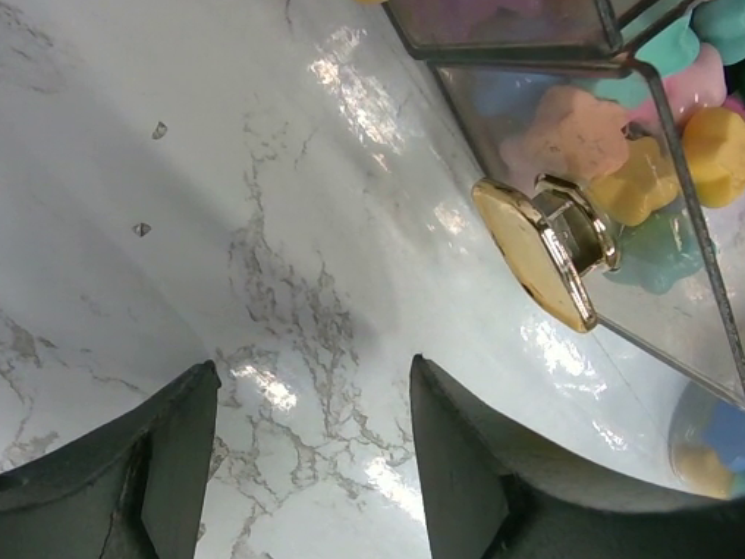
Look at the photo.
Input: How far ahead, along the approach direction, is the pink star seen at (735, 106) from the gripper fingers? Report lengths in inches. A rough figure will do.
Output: Looking down the gripper's axis, the fingertips are behind the pink star seen at (735, 106) by 2 inches.
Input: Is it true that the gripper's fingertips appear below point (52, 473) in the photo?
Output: No.
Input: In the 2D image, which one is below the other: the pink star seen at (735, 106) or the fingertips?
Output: The fingertips appear below the pink star seen at (735, 106) in the 2D image.
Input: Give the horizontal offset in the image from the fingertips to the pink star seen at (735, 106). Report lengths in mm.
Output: In the left-right direction, the pink star seen at (735, 106) is displaced from the claw by 111 millimeters right.
